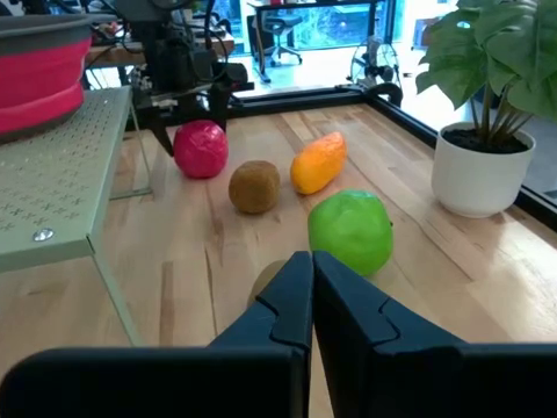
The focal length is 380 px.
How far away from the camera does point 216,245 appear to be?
1.314 feet

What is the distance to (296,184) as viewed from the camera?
1.522 feet

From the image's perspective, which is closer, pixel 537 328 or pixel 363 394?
pixel 363 394

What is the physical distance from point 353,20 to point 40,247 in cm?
493.4

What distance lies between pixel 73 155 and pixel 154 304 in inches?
5.57

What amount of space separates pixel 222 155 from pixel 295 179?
0.426ft

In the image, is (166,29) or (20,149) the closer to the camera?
(20,149)

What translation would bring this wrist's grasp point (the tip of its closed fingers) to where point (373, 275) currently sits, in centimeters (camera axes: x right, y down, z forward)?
(7.6, 4.4, 23.9)

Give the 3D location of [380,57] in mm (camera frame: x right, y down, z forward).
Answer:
(936, -1395, 3447)

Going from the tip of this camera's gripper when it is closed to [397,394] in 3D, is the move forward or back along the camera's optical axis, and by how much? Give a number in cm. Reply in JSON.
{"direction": "back", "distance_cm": 5.7}

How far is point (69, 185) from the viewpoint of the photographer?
23.6cm

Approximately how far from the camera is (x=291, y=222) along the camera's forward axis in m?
0.430

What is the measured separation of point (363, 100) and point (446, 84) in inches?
18.87

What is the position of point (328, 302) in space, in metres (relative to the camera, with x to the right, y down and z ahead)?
(0.011, 0.021, 0.085)

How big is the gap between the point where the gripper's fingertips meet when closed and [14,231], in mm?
171

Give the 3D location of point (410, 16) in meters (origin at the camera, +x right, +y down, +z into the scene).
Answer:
(1.537, -2.241, 4.342)

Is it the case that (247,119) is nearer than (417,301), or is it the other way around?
(417,301)

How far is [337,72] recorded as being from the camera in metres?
3.966

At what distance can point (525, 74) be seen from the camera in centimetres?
27.6

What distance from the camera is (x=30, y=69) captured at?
273 millimetres

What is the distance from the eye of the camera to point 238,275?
358 mm

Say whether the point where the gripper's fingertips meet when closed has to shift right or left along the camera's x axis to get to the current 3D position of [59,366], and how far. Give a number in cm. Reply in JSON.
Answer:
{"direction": "left", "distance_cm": 3.1}

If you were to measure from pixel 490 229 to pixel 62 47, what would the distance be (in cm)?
43.3

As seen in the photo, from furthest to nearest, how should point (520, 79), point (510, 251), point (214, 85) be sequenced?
1. point (214, 85)
2. point (510, 251)
3. point (520, 79)

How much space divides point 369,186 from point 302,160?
0.099 metres

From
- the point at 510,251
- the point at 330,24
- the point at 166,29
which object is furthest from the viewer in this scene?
the point at 330,24

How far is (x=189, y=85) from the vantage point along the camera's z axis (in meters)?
0.466
